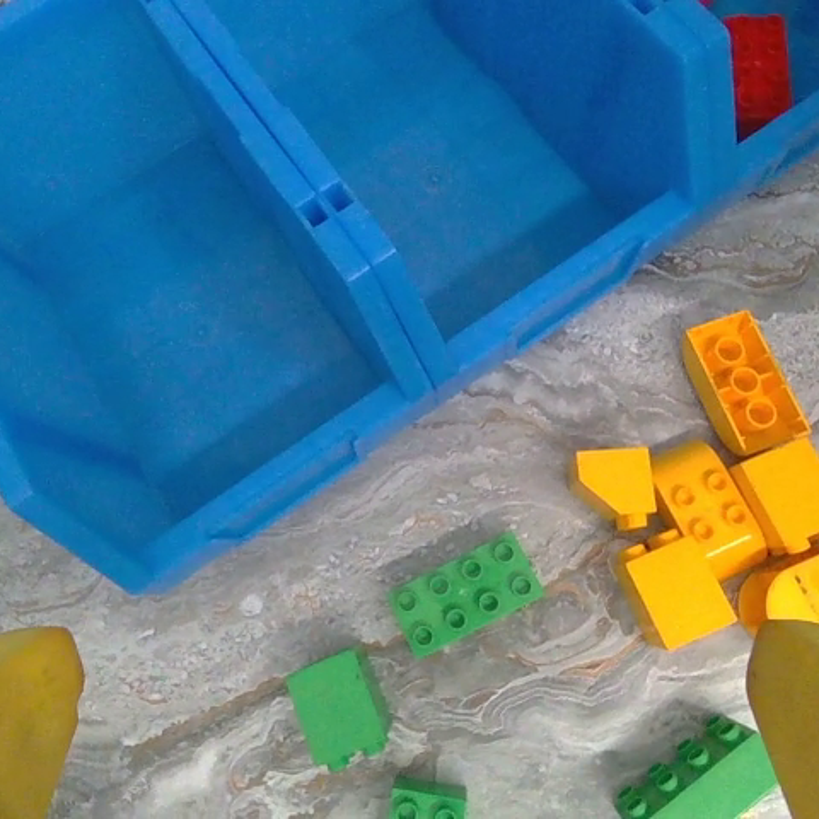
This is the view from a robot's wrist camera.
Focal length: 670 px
Operator: Is the dark green plastic lego brick at (x=470, y=592) on the gripper's right or left side?
Robot: right
Operator: I need to line up with the blue tray at (x=205, y=239). How far sideways, in inches? A rough figure will do.
Robot: 4 in left
Operator: Tell me the along-axis distance from the gripper's tips to the dark green plastic lego brick at (x=470, y=592). In inches, please. A rough figure will do.
Robot: 6 in
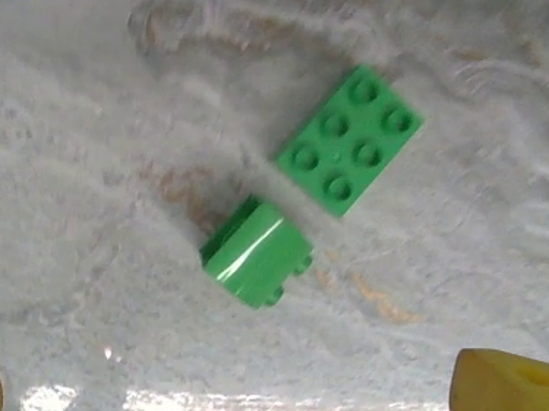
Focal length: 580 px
Operator: Is the green lego at (x=365, y=123) on the gripper's right or left side?
Robot: right
Operator: Tell me the along-axis distance from the gripper's tips to the green lego at (x=365, y=123). In inches, please. A rough figure will do.
Robot: 5 in
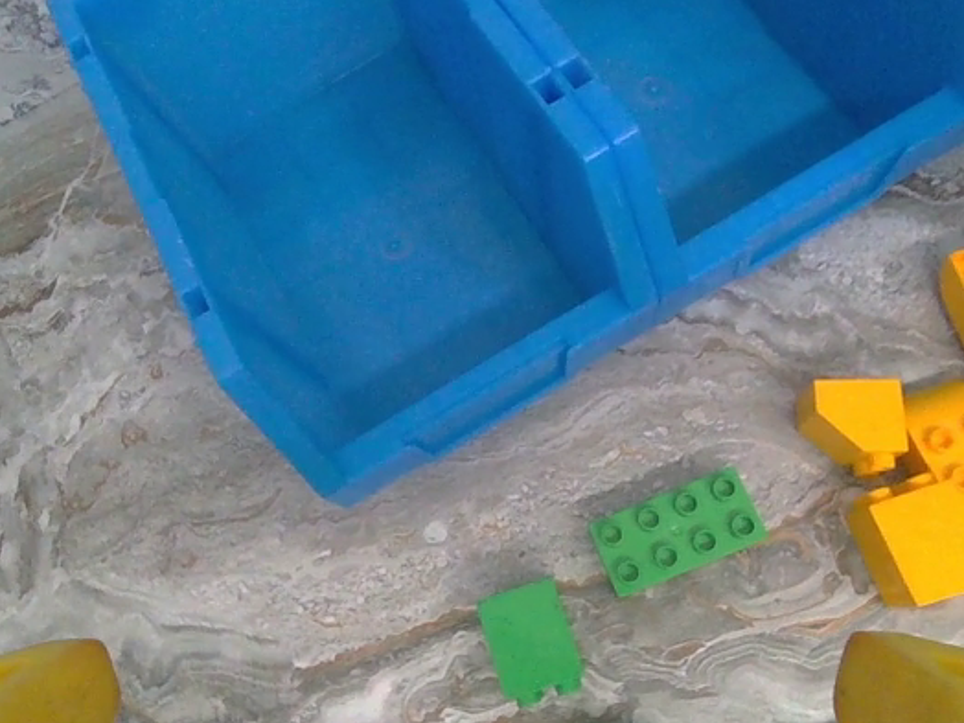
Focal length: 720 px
Operator: Is the dark green plastic lego brick at (x=687, y=528) on the gripper's right or left side?
Robot: right
Operator: Tell me the along-axis distance from the gripper's tips to the dark green plastic lego brick at (x=687, y=528). In inches, please. A rough figure will do.
Robot: 7 in
